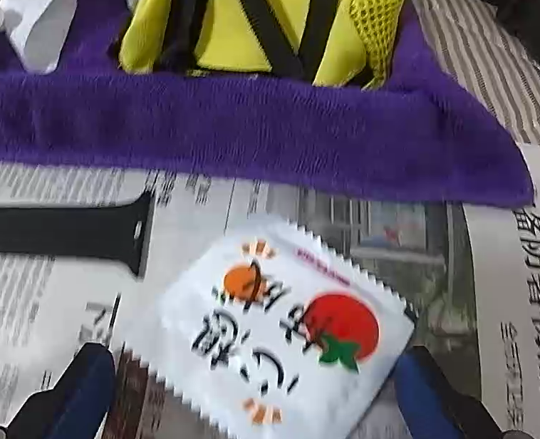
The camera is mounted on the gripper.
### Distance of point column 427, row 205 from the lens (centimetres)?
15.1 centimetres

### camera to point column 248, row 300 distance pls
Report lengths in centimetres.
12.2 centimetres

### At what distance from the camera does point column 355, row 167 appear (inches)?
5.6 inches

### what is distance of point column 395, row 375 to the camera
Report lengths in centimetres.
11.0 centimetres

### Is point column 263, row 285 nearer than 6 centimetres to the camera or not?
no

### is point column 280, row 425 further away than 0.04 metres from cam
yes

